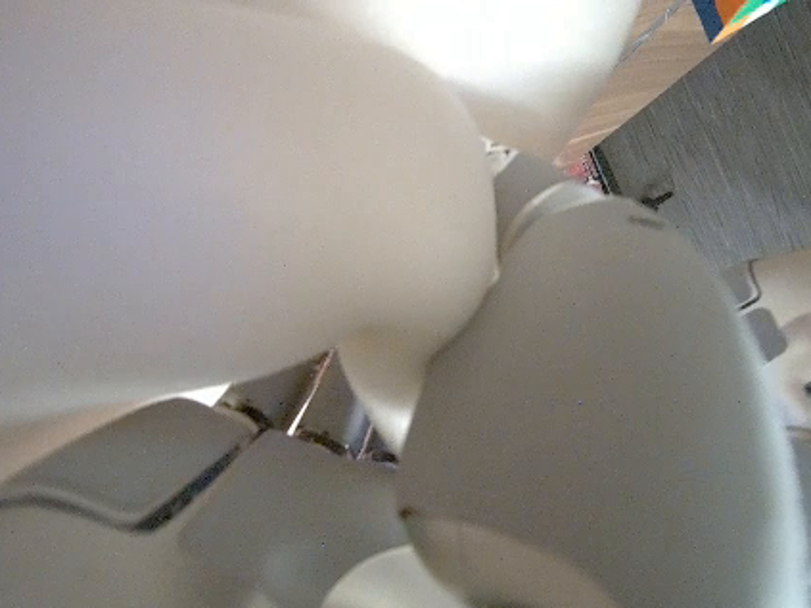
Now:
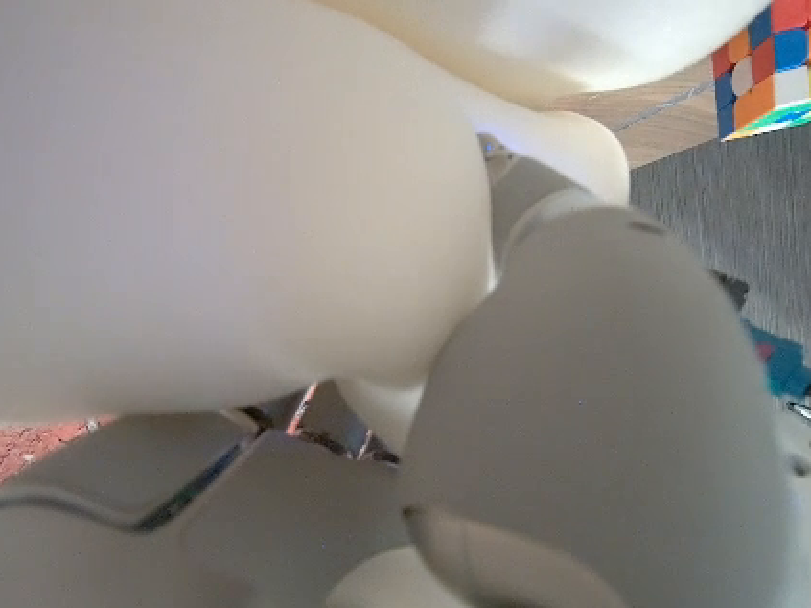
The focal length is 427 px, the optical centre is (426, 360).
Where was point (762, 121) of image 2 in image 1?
[744, 10]
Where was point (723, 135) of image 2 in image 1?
[713, 44]
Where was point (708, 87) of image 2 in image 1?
[683, 2]
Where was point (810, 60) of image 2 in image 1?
out of view
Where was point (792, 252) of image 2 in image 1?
out of view
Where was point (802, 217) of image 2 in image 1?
out of view
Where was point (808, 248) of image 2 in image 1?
out of view
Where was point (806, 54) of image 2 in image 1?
out of view
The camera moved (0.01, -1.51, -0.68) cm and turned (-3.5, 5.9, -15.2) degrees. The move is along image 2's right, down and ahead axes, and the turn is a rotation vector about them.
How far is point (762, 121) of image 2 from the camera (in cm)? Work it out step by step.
Same point in image 1: (744, 10)
Lens distortion: small, but non-square pixels can throw off triangulation
Estimated depth ≈ 26.1 cm
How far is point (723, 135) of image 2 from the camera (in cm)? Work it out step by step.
Same point in image 1: (713, 44)
Lens distortion: small, but non-square pixels can throw off triangulation
Estimated depth ≈ 29.2 cm
